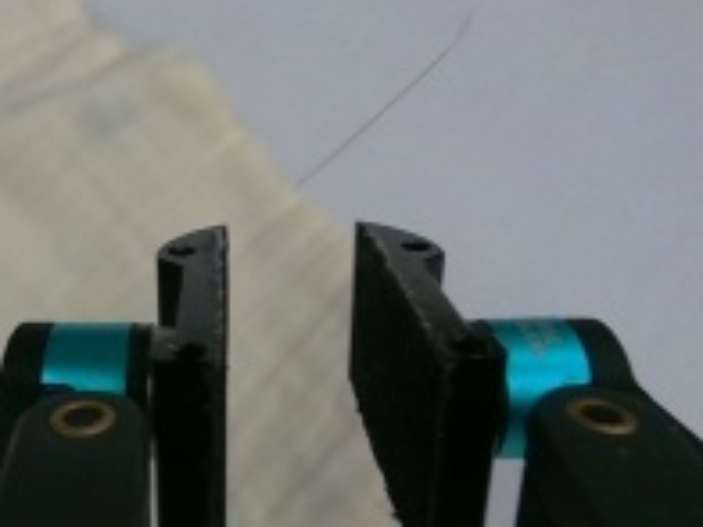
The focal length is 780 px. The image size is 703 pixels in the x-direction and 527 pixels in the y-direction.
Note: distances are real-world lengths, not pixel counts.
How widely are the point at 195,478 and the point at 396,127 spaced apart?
6.13 inches

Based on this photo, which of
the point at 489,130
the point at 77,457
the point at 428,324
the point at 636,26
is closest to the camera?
the point at 77,457

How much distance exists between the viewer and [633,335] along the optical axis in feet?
0.660

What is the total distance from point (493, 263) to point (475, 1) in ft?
0.285

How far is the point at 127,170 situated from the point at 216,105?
32 millimetres

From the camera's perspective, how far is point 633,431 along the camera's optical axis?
7.1 cm

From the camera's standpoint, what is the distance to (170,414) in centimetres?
7.5

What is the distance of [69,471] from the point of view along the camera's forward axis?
59 millimetres

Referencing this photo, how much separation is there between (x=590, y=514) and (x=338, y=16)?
7.67 inches

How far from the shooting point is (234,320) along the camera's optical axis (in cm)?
18.7

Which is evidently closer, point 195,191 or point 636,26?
point 195,191

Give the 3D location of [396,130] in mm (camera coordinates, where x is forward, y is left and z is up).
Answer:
(218, -11, 36)

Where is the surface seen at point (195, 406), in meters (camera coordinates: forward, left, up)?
(0.075, 0.015, -0.014)

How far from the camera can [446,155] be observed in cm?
21.6

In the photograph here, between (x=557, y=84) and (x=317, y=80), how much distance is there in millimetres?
68

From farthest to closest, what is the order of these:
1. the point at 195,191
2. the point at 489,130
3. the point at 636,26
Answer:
the point at 636,26 → the point at 489,130 → the point at 195,191

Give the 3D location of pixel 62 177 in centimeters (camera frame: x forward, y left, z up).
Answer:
(19.7, 7.6, 2.3)

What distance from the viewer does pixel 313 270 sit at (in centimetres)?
19.6

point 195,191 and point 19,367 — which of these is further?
point 195,191

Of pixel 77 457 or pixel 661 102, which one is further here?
pixel 661 102

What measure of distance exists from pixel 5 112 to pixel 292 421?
11.5 centimetres

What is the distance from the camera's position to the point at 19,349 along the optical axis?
0.257 ft

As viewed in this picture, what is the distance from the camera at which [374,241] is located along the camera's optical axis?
108mm
